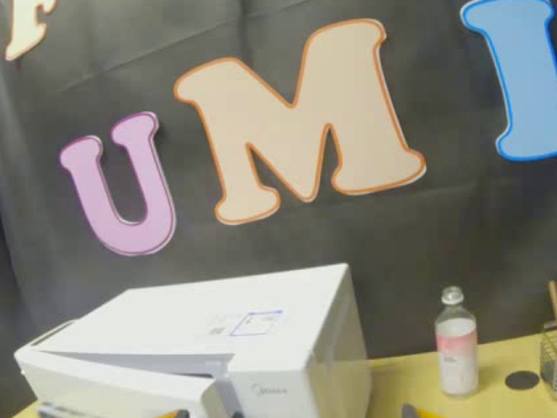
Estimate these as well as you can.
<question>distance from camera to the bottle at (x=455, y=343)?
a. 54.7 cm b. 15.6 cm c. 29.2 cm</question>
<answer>a</answer>
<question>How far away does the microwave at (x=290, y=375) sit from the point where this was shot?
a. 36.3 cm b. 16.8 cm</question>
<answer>a</answer>
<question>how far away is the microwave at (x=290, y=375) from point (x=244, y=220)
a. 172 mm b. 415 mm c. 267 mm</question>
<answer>b</answer>
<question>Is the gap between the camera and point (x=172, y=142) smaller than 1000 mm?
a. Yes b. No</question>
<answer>a</answer>
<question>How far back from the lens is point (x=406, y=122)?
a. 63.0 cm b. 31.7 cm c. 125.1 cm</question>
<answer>a</answer>
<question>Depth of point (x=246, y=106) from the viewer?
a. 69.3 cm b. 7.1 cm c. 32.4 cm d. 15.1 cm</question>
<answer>a</answer>
